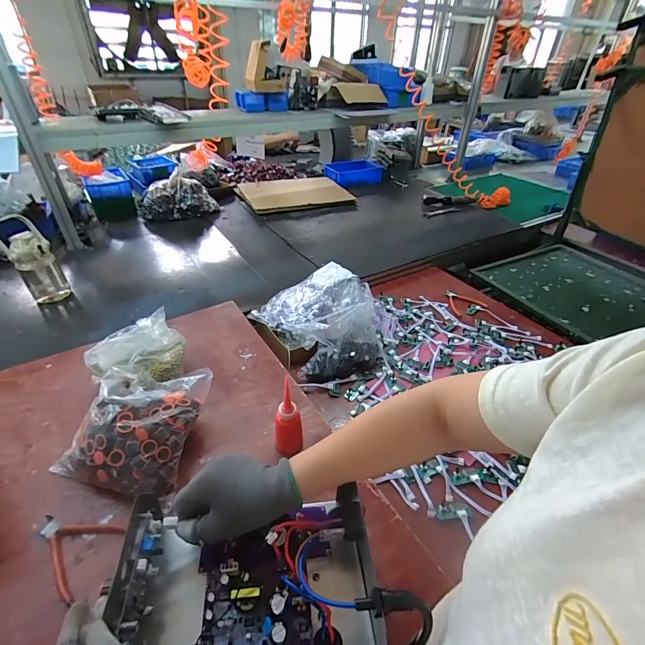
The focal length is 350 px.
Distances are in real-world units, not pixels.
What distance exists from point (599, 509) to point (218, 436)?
0.56m

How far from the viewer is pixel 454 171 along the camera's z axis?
176.5cm

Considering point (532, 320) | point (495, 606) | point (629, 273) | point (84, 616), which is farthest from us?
point (629, 273)

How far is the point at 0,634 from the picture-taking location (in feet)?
1.34

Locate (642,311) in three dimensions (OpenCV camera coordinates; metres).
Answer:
(1.080, -0.035, 1.205)

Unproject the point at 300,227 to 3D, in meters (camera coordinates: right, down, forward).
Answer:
(-0.093, -0.389, 1.468)

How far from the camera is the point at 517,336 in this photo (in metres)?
1.04

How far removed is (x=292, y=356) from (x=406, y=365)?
293 mm

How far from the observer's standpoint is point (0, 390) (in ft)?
2.30

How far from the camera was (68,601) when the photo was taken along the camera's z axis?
43.4 cm

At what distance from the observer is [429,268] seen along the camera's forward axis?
4.458 feet

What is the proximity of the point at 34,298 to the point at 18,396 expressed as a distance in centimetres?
43.6

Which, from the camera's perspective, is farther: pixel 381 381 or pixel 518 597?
pixel 381 381

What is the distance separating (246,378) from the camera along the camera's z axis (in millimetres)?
748

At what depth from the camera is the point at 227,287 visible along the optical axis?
1.15m

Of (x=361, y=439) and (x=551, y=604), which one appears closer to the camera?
(x=551, y=604)

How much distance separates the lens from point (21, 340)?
90.8cm

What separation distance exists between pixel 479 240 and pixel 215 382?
124.6cm

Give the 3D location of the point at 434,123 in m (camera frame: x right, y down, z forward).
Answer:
(0.615, -1.087, 1.964)

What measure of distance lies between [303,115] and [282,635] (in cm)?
167.5

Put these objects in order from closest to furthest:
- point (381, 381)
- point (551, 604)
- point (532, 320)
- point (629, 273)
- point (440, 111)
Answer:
point (551, 604), point (381, 381), point (532, 320), point (629, 273), point (440, 111)

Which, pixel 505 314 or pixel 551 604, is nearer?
pixel 551 604

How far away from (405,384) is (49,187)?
126.1 cm
